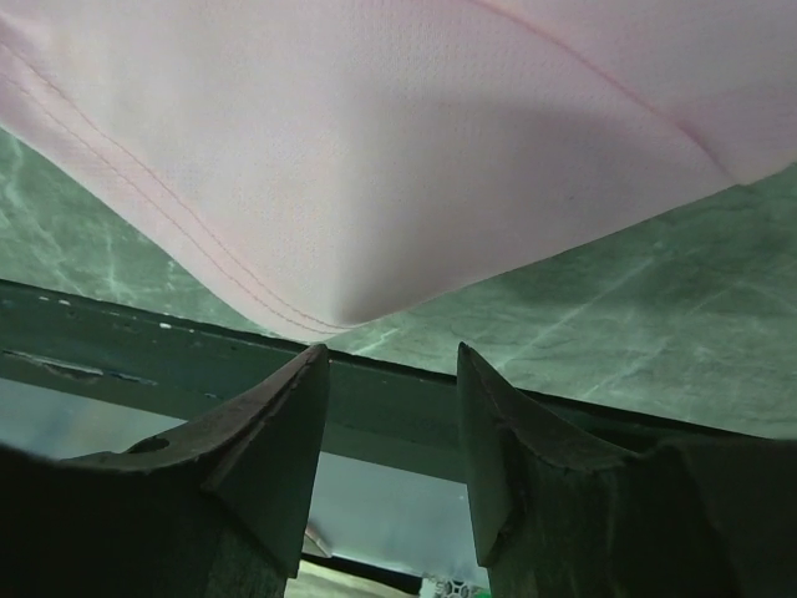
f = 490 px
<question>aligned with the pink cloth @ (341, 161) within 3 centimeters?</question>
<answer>No</answer>
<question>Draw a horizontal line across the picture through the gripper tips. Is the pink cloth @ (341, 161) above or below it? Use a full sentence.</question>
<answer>In the picture, the pink cloth @ (341, 161) is above the gripper tips.</answer>
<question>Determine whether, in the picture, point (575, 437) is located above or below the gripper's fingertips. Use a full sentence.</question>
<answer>In the picture, point (575, 437) is below the gripper's fingertips.</answer>
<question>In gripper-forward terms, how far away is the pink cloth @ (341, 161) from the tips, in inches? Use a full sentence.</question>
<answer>In the gripper's forward direction, the gap from the tips to the pink cloth @ (341, 161) measures 1.0 inches.</answer>
